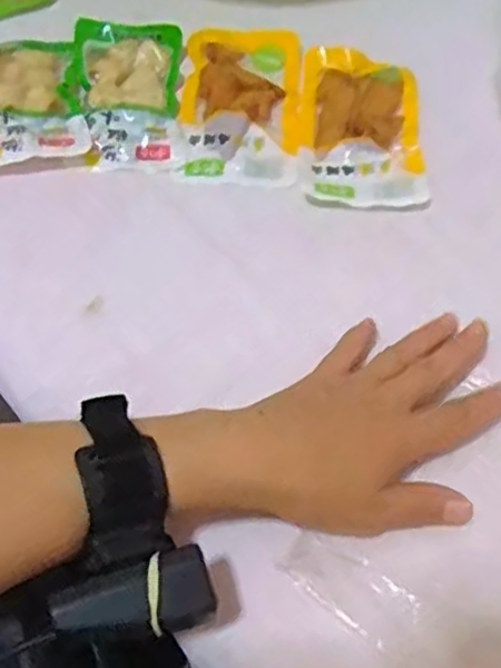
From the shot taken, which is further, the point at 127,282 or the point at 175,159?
the point at 175,159

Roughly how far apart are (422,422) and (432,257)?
4.94 inches

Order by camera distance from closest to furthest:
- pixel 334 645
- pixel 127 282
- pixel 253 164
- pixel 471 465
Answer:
pixel 334 645 → pixel 471 465 → pixel 127 282 → pixel 253 164

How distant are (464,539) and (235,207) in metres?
0.242

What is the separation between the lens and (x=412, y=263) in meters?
0.458

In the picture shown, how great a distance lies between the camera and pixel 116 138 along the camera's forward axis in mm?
502

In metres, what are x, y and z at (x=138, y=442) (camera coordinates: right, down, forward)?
(-0.048, 0.047, 0.314)

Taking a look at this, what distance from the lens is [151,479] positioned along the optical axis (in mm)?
313

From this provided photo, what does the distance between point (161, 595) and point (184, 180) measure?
0.283 meters

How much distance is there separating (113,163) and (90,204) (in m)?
0.038

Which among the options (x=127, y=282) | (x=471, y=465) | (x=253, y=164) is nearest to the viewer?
(x=471, y=465)

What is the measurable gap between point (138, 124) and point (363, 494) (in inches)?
11.67

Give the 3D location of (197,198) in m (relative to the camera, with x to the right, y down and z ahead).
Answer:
(-0.034, -0.085, 0.483)

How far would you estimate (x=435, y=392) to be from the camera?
389 millimetres

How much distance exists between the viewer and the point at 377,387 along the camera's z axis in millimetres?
384

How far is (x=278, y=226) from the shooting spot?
1.536 ft

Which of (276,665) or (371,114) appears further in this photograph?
(371,114)

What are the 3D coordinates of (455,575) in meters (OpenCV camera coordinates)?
(0.099, 0.117, 0.353)

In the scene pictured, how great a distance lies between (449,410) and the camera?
0.384 metres

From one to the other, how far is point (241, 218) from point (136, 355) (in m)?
0.113

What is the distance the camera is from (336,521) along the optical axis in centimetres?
34.5

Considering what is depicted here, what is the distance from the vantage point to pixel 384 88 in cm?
53.6
